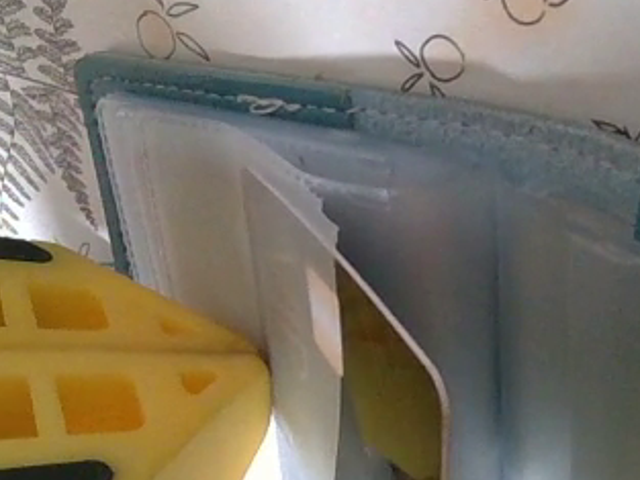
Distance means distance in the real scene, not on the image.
line length the point at 522,323 to the point at 80,180: 10 cm.
lens-to-point at 624,78 distance: 8 cm.
straight-line distance the point at 624,78 to the point at 93,252: 12 cm.
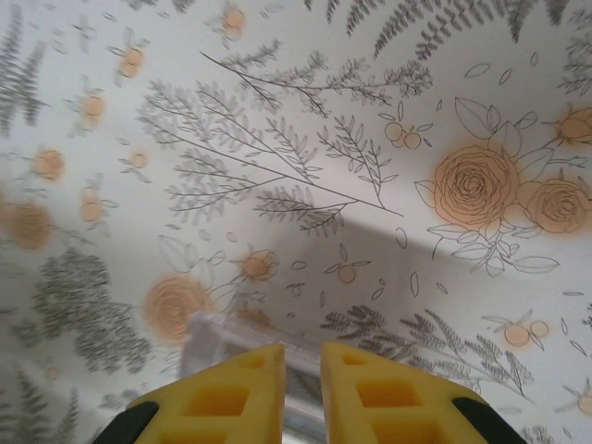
line length the point at 101,404 to the point at 79,359: 3 cm.
lens-to-point at 43,40 distance: 21 cm.
straight-line distance the point at 563,402 to the point at 37,74: 34 cm.
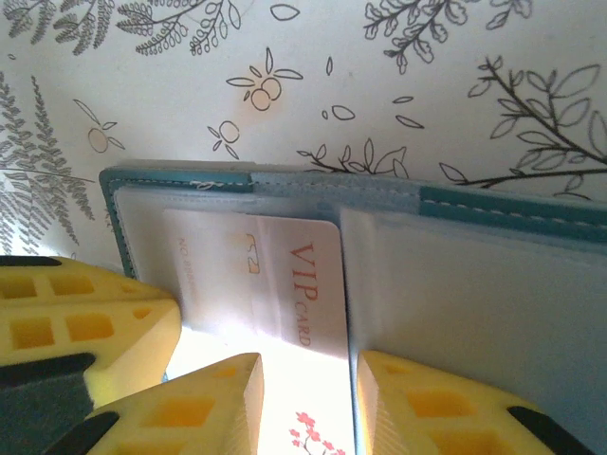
line length the point at 590,428 to the point at 362,331: 5 cm.
lens-to-point at 405,143 distance: 8 cm.
straight-line distance the point at 102,70 to the point at 213,97: 4 cm.
